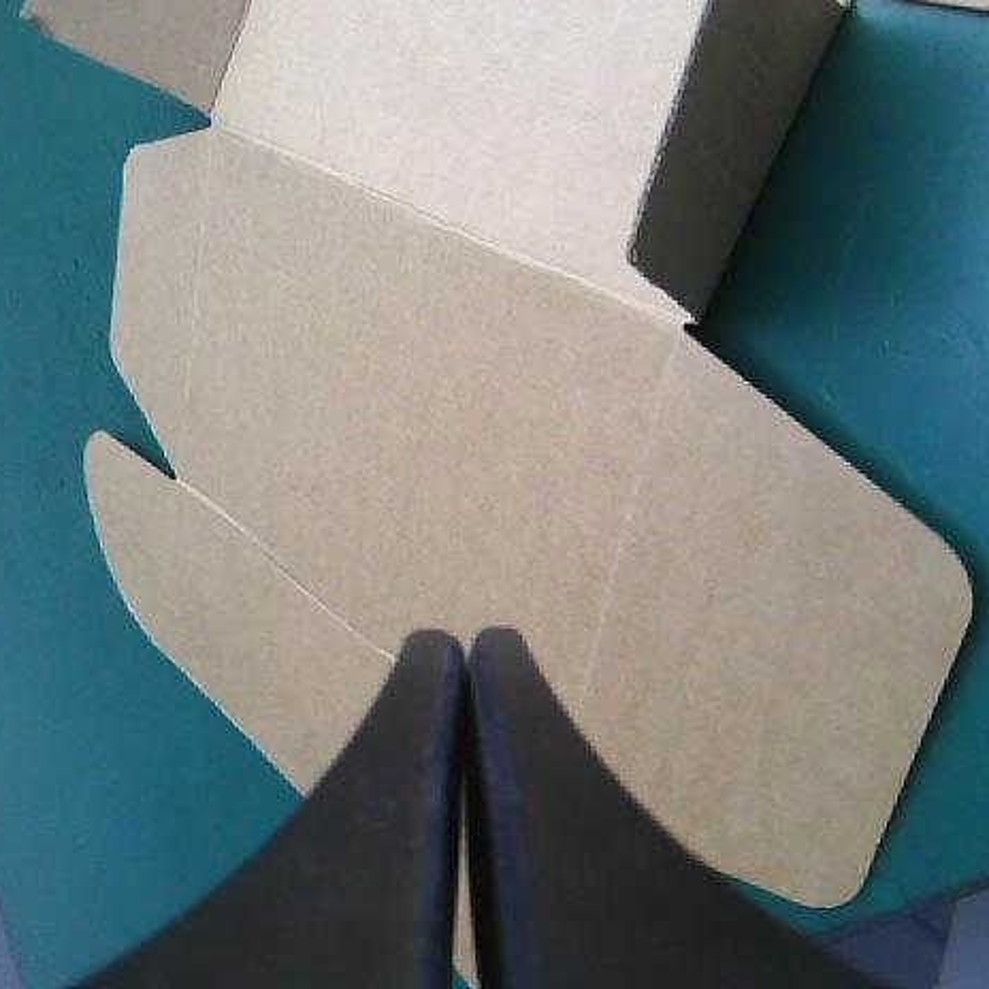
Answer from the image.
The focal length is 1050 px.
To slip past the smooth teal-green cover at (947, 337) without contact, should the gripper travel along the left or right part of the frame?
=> left
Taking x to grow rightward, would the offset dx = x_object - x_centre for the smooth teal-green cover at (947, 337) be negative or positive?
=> positive
